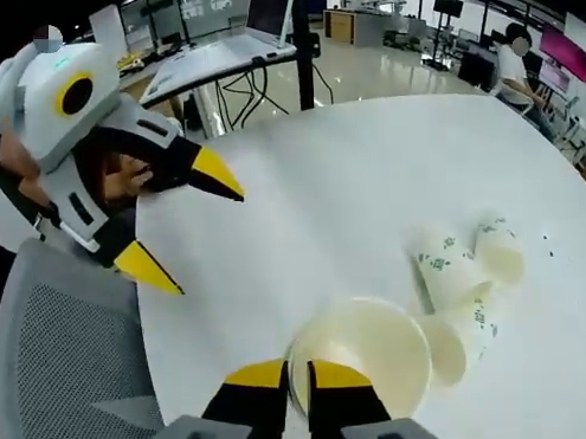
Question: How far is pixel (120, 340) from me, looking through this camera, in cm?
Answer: 22.1cm.

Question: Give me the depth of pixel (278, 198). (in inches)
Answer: Approximately 13.6in.

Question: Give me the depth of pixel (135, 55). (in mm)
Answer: Roughly 1253mm from the viewpoint.

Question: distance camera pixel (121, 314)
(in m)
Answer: I'd say 0.241m.

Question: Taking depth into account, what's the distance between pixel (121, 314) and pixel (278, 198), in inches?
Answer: 10.4in or so.

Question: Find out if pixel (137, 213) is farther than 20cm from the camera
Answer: Yes.

